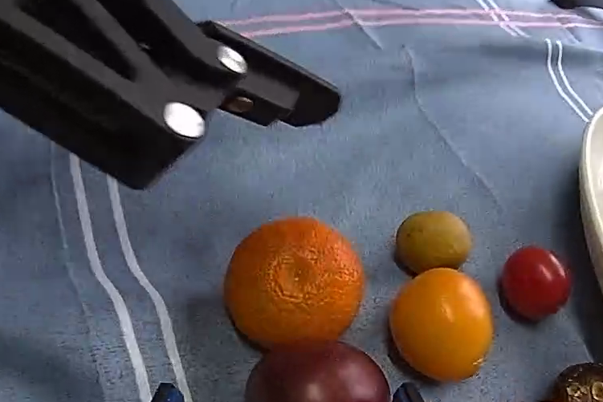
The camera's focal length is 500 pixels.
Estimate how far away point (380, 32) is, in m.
0.281
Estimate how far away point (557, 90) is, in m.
0.291
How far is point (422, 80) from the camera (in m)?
0.255
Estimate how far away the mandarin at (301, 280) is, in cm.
15.8
